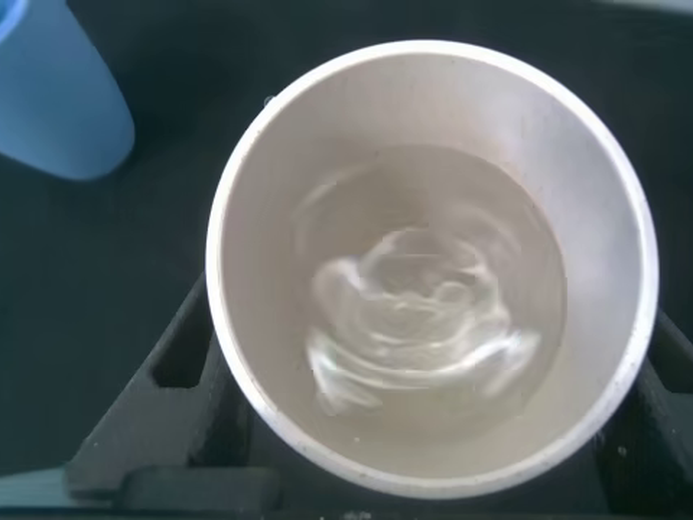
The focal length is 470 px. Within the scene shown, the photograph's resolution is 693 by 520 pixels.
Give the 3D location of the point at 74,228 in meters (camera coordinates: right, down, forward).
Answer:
(-0.149, -0.017, 0.267)

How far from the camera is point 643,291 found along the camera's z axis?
0.235 ft

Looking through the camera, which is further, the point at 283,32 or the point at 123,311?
the point at 283,32

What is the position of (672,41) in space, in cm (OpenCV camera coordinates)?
(20.6, -13.8, 28.1)

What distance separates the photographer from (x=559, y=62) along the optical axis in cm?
28.1

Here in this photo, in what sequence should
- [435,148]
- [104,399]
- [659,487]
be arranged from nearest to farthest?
1. [659,487]
2. [435,148]
3. [104,399]

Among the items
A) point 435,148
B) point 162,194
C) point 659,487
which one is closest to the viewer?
point 659,487

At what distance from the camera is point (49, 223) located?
27.0 centimetres

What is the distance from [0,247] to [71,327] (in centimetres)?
6.5

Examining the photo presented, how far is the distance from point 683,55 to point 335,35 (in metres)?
0.218

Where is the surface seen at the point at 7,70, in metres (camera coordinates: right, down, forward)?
(-0.131, -0.074, 0.190)

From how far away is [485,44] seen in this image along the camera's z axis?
289mm

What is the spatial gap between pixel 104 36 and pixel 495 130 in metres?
0.304

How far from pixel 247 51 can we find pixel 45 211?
0.151m

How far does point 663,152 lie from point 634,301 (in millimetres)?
238

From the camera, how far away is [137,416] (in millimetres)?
74

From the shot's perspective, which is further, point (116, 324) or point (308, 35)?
point (308, 35)

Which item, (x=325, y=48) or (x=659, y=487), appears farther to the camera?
(x=325, y=48)

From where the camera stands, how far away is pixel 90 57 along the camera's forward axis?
0.761 ft

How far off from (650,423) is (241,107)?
0.269 m

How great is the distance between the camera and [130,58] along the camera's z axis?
30.3cm

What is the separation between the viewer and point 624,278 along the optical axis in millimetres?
78

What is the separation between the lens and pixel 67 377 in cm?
24.1
